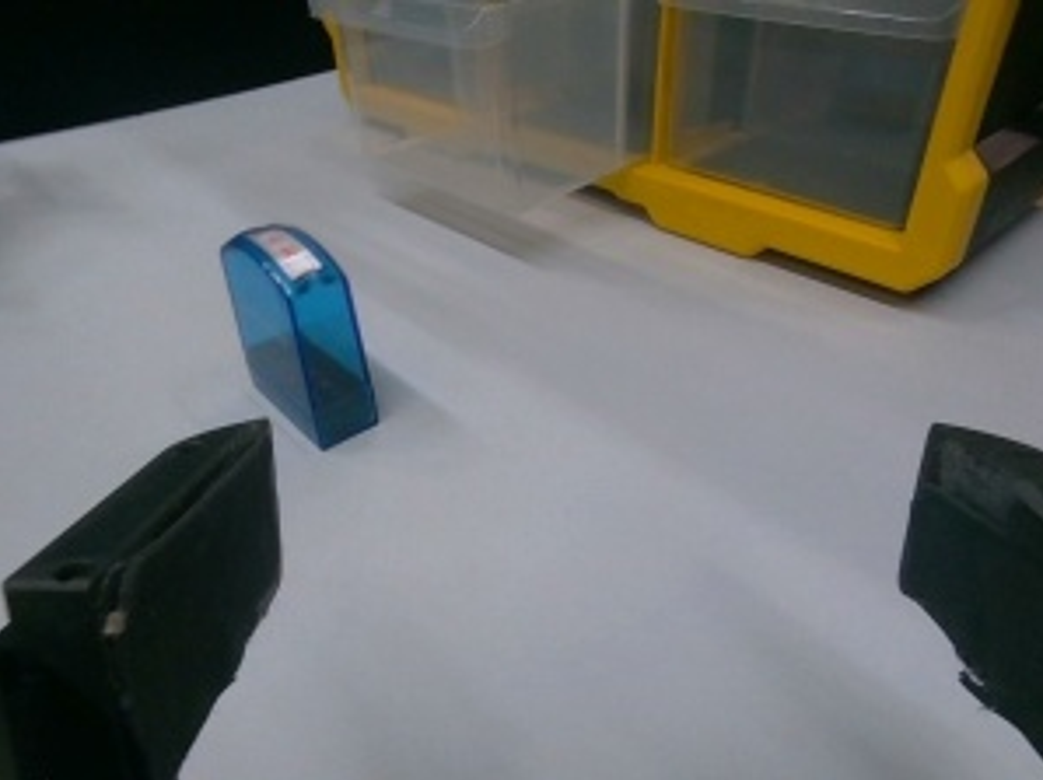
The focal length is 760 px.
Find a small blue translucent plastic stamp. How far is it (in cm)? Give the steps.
Location: (285, 278)
Endpoints: (273, 225), (328, 445)
Span in the image = √((328 - 273)² + (445 - 225)²) = 227 px
Actual span ≈ 6.8 cm
Distance = focal length × actual span / span in the image = 760 × 6.8 / 227 = 22.8 cm
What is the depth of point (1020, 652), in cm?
7.6
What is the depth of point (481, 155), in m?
0.306
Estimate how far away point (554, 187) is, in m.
0.319
